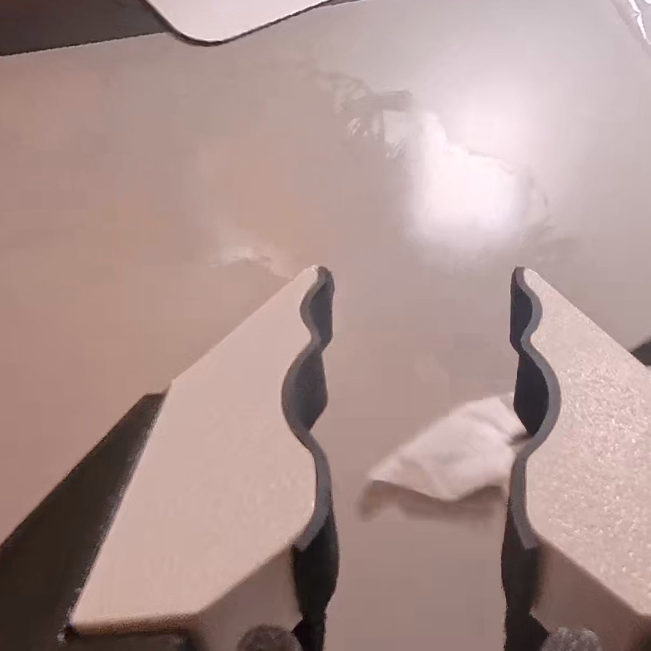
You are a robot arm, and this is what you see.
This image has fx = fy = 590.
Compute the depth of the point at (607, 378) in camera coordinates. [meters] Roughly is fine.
The point at (607, 378) sits about 0.09 meters away.
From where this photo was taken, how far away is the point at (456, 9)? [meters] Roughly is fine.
Roughly 0.53 meters.
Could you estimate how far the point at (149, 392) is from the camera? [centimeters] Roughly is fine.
Its depth is about 36 centimeters.
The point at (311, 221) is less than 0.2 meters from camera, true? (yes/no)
No
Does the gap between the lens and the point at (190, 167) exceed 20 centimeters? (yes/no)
Yes
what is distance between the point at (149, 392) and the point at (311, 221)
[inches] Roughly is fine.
6 inches
